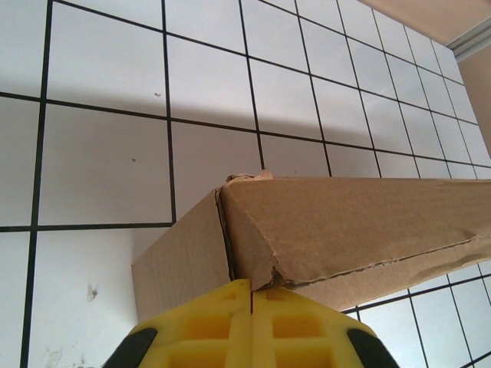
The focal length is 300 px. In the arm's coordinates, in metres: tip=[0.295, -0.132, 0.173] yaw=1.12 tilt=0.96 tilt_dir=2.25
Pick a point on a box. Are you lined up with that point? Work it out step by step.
Box: pixel (345, 241)
Going straight down, the gripper lands at: (158, 299)
Offset right in the picture ≈ 0.036 m
Offset up in the picture ≈ 0.020 m
Picture right, in the arm's axes = (cos(yaw), sin(yaw)) = (cos(1.12), sin(1.12)) = (0.436, 0.900)
Picture up, in the arm's axes = (-sin(yaw), cos(yaw)) = (-0.900, 0.436)
Move = offset right × picture right + offset up × picture up = 0.036 × (0.436, 0.900) + 0.020 × (-0.900, 0.436) = (-0.002, 0.041) m
Target = tip + move = (0.295, -0.132) + (-0.002, 0.041) = (0.293, -0.091) m
Length of the move = √((-0.002)² + 0.041²) = 0.041 m
Lined up (within 0.02 m)? 0.041 ≥ 0.02, so no
